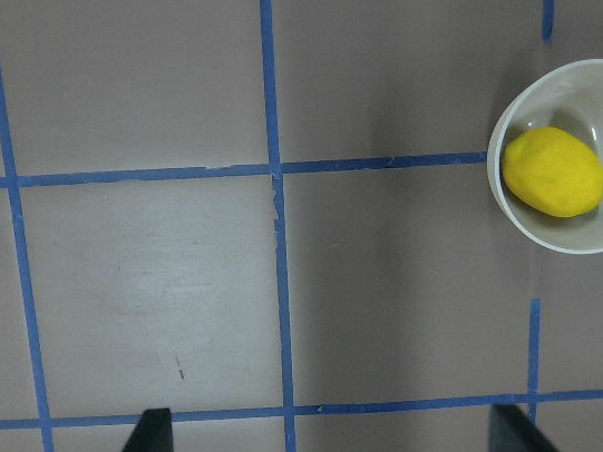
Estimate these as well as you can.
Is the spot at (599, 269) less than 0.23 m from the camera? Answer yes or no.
No.
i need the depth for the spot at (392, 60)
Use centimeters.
About 45.9 cm.
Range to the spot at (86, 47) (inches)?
About 17.6 in.
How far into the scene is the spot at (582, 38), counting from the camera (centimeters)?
About 46.4 cm.
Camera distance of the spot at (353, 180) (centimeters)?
About 47.5 cm.
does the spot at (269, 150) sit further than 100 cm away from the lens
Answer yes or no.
No.
